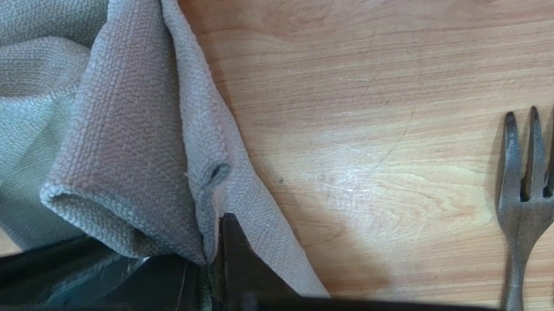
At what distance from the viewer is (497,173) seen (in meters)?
0.181

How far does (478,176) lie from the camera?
7.16 inches

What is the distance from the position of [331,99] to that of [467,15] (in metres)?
0.043

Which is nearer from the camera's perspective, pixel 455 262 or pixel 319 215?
pixel 319 215

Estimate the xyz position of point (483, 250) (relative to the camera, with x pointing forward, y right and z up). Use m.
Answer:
(0.213, 0.087, -0.041)

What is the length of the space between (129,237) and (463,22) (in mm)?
108

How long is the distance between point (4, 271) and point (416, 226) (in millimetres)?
158

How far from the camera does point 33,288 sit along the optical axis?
5.72 inches

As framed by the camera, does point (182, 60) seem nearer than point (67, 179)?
No

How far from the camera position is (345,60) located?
0.145 m

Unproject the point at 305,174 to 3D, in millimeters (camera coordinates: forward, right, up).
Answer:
(176, 10, -7)

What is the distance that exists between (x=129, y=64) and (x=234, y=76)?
4.5 centimetres

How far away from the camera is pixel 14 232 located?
0.558 ft

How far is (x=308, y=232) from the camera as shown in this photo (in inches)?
7.81

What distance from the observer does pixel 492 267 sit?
0.730 ft

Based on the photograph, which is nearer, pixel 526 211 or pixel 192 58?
pixel 192 58

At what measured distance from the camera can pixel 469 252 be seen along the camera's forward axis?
8.39 inches

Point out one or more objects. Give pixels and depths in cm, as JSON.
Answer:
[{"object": "fork", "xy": [529, 192], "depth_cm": 17.7}]
